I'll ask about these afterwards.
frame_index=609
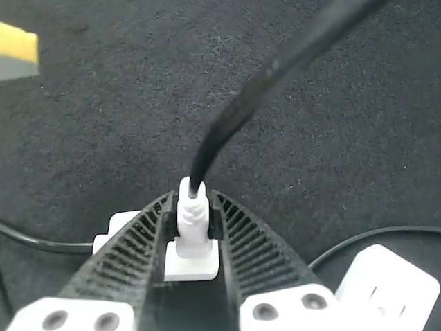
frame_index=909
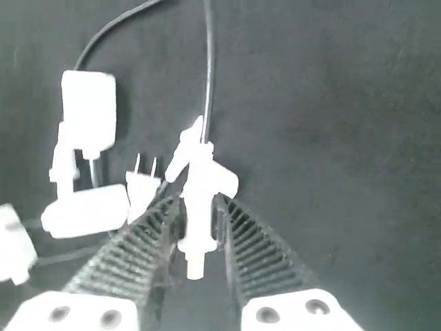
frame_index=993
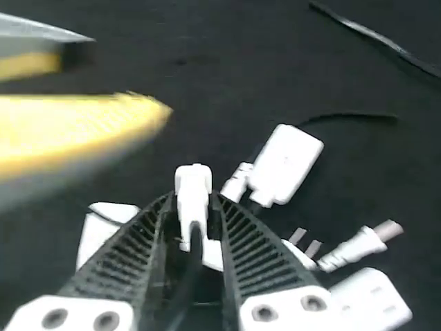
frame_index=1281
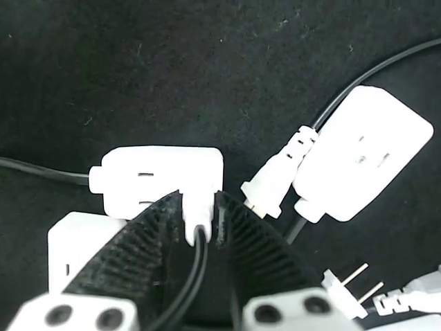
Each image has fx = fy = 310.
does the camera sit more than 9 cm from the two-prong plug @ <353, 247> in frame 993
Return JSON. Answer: {"estimate": true}
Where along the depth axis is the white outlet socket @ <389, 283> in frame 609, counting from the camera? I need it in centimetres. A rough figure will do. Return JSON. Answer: {"estimate_cm": 13}
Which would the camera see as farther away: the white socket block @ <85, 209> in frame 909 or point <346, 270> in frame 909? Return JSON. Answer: {"estimate": "point <346, 270> in frame 909"}
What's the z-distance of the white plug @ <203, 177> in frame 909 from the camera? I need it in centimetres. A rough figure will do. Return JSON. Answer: {"estimate_cm": 13}
